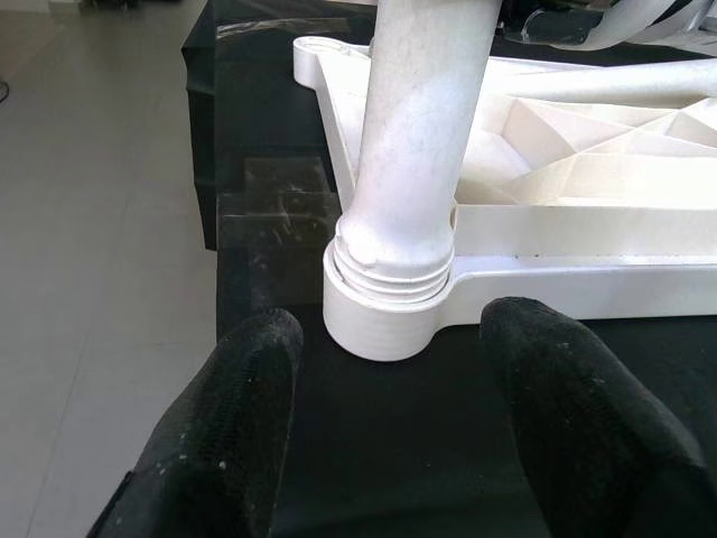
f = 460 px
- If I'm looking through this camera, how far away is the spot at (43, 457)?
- 0.843 m
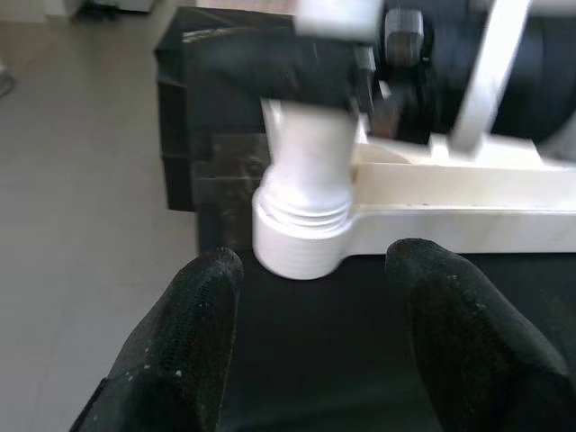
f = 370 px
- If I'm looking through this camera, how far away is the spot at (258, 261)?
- 0.253 m
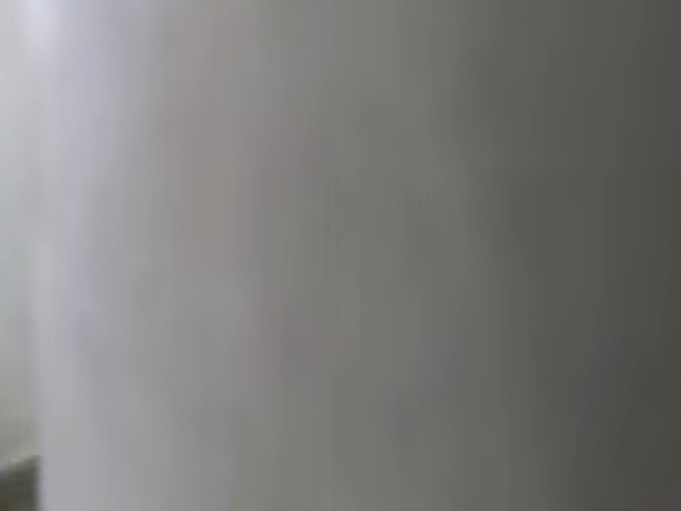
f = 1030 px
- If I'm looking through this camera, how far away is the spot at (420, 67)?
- 0.080 m
